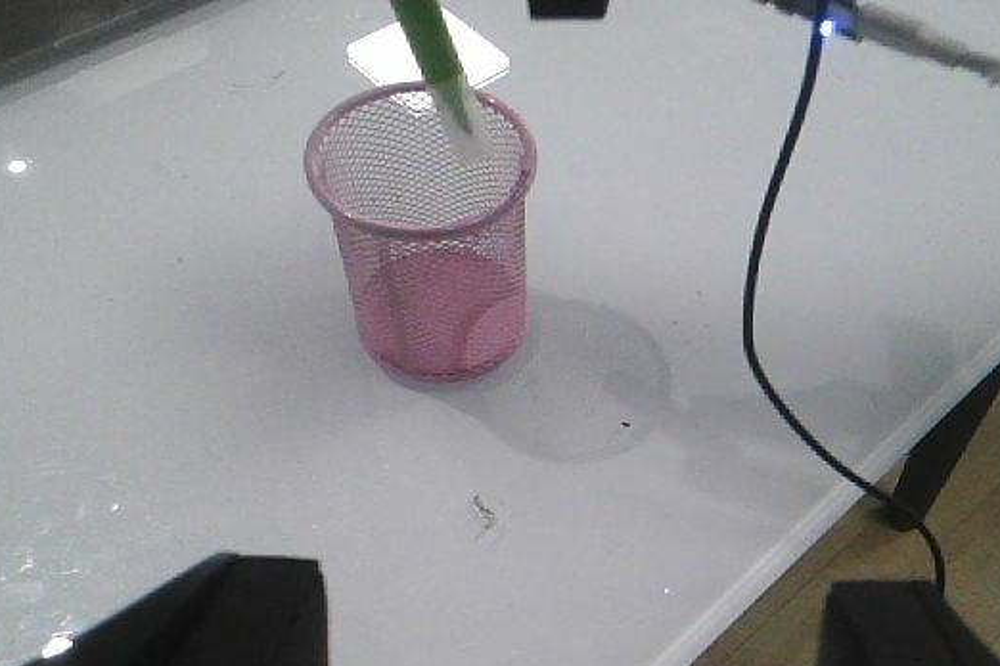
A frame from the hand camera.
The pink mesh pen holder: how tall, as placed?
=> 102 millimeters
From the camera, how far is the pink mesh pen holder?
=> 348 millimeters
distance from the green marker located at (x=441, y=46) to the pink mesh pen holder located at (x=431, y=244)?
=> 68 millimeters
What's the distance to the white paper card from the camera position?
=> 556 millimeters
